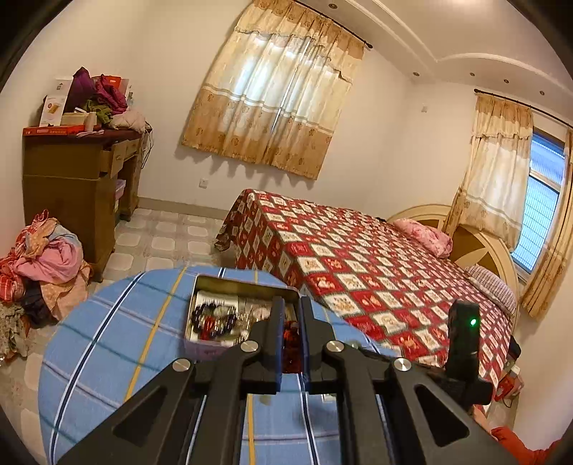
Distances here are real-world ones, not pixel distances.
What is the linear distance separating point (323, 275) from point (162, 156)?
1.91 meters

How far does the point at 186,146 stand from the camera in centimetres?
176.0

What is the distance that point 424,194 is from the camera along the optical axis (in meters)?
2.13

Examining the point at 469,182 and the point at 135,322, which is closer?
the point at 135,322

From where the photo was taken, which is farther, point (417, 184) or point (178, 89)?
point (417, 184)

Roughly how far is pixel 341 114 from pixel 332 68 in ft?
1.89

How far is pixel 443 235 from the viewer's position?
176.2 cm

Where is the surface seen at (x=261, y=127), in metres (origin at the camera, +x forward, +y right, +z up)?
(1.897, -0.261, 1.146)

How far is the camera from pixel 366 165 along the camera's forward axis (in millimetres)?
2596

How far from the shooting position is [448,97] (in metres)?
1.73

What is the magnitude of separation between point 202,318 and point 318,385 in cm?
30.8

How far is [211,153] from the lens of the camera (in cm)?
190.2

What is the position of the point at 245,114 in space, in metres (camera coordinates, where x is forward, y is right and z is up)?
(1.765, -0.407, 1.237)

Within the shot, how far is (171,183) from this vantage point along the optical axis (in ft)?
6.14

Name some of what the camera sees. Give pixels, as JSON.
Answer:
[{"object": "red tasselled cord", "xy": [291, 340]}]

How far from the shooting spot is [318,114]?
2017 millimetres

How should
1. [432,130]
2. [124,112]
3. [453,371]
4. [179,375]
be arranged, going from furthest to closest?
[432,130] > [124,112] > [453,371] > [179,375]

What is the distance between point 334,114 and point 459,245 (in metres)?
1.91
